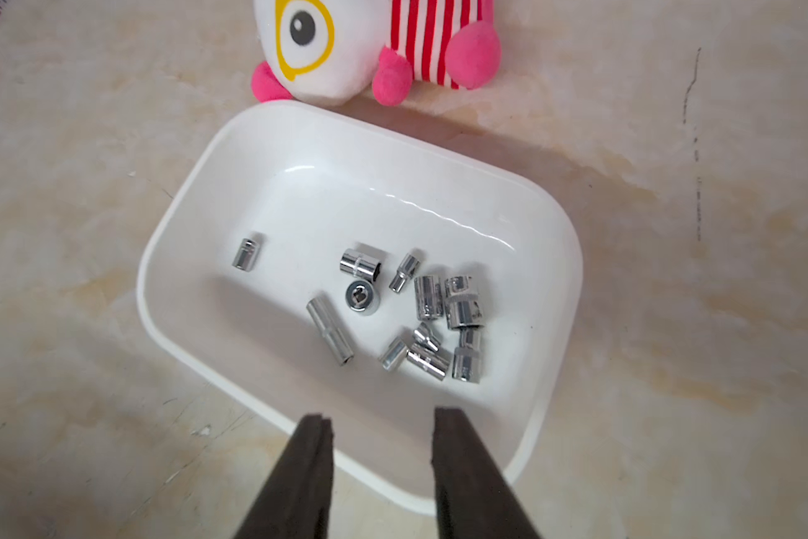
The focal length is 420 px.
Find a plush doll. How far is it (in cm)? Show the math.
Pixel: (359, 23)
Edge pixels: (259, 28), (493, 4)
Span in pixels = √((493 - 259)² + (28 - 4)²) = 235 px
True span ≈ 17.9 cm
Distance from the camera = focal length × true span / span in pixels = 420 × 17.9 / 235 = 32.0 cm
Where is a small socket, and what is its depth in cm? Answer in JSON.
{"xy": [408, 266], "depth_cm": 28.7}
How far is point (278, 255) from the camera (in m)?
0.318
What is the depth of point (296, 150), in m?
0.325
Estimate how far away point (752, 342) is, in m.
0.242
